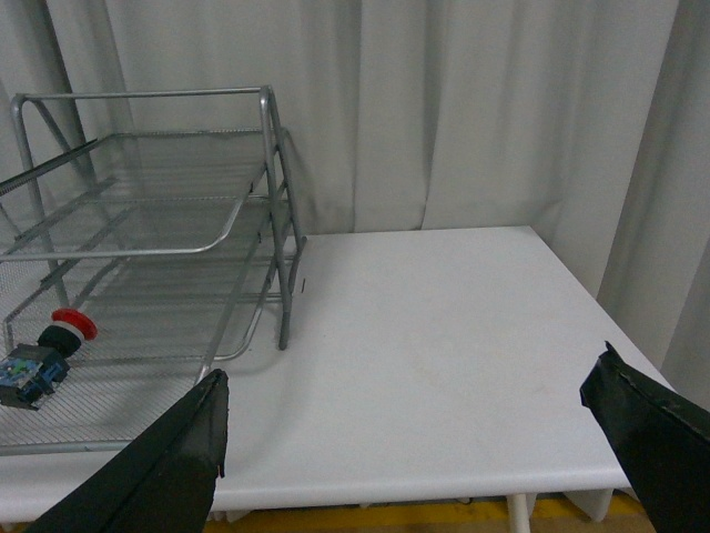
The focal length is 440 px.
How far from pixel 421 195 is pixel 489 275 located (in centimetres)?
18.0

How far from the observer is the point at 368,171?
0.694m

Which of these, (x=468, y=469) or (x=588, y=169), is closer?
(x=468, y=469)

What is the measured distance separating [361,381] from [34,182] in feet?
1.386

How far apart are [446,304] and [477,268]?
0.109 m

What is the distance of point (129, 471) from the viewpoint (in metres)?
0.069

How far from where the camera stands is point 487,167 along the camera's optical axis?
2.307 feet

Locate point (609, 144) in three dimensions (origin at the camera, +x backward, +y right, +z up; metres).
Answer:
(-0.623, 0.361, 0.181)

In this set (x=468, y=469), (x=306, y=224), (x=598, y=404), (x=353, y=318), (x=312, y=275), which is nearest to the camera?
(x=598, y=404)

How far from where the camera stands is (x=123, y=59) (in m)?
0.596

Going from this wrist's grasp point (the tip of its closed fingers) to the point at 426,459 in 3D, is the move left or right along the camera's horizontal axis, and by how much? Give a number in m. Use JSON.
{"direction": "right", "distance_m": 0.054}

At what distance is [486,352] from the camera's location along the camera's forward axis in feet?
1.639

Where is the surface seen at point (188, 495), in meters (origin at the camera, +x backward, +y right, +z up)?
(-0.080, -0.030, -0.041)

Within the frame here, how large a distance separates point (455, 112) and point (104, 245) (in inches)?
19.35

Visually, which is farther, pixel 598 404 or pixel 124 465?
pixel 598 404

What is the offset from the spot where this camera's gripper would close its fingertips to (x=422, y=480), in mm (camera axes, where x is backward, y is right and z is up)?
(-264, 47, -150)

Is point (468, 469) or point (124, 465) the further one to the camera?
point (468, 469)

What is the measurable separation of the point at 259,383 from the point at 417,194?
0.411 meters

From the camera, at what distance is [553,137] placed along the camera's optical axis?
2.241ft

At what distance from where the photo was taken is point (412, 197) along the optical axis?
0.728m

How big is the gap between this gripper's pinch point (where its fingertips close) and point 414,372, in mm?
389

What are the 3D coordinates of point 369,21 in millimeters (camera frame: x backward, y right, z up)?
(-580, 19, 331)

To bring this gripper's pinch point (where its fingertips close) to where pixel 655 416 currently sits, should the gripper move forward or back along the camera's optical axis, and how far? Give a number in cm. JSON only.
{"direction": "back", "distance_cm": 2.1}

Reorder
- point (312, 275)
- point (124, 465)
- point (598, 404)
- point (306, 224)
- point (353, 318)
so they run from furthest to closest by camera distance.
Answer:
point (306, 224)
point (312, 275)
point (353, 318)
point (598, 404)
point (124, 465)

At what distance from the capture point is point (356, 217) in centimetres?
74.6

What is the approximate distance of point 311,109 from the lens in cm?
64.2

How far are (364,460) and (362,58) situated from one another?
50.6 cm
